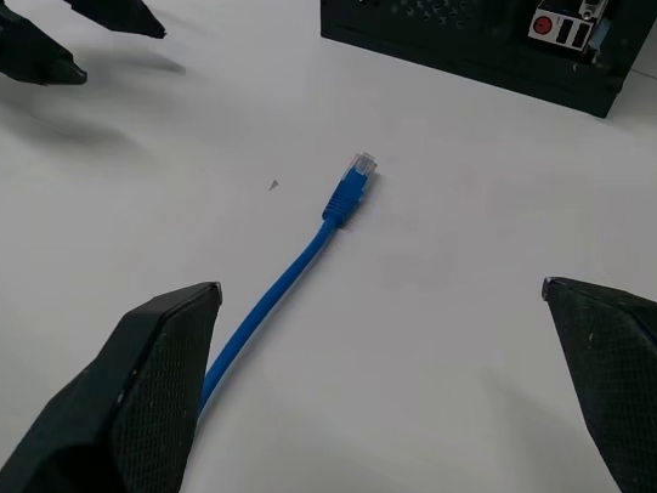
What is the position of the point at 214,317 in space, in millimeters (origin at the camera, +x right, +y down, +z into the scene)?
(-24, 15, 103)

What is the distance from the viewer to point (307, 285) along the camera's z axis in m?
0.18

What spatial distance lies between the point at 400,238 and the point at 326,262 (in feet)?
0.11

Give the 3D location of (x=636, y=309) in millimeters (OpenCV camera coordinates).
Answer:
(49, 10, 75)

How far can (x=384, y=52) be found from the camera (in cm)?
31.4

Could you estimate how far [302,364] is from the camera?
0.532ft

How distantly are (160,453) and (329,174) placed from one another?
0.17 m

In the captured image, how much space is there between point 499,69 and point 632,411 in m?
0.26

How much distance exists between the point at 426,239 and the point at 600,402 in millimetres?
125

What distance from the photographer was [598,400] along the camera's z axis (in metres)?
0.08

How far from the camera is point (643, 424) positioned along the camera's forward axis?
0.225 ft

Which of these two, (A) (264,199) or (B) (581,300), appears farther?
(A) (264,199)

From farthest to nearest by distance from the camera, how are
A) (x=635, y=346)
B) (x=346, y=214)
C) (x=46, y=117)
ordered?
(x=46, y=117) → (x=346, y=214) → (x=635, y=346)

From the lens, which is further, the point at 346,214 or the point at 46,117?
the point at 46,117

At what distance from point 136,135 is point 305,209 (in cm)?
10.5

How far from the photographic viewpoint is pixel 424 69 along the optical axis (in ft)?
0.99

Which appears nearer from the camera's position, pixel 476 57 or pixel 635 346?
pixel 635 346

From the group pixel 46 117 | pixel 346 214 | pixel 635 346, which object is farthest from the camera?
pixel 46 117

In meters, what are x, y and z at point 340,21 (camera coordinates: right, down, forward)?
(0.008, -0.148, 0.315)

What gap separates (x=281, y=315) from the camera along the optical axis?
0.577 feet

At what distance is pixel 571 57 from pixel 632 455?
0.25 metres

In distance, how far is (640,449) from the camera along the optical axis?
0.226ft

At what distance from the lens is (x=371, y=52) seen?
1.039ft
